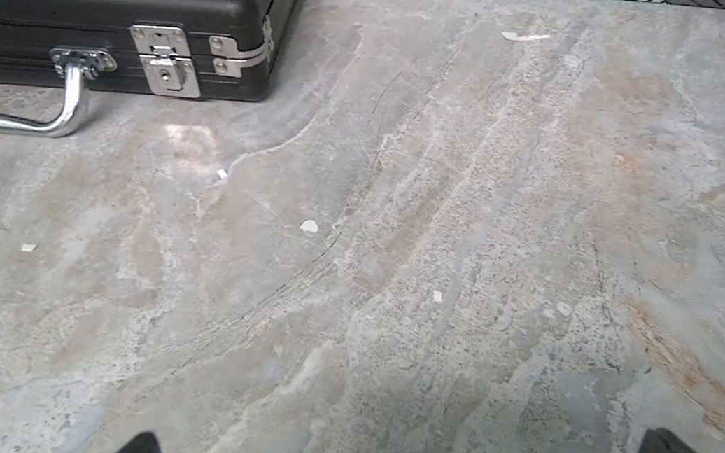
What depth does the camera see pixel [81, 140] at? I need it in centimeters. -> Estimated at 26.9 centimeters.
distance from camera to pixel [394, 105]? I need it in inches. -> The depth is 11.6 inches.
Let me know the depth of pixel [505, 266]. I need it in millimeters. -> Pixel [505, 266] sits about 225 millimeters away.
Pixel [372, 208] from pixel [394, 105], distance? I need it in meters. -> Looks like 0.082 meters.
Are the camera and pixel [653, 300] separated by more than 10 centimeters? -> Yes
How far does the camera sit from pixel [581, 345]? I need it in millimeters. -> Roughly 201 millimeters from the viewpoint.
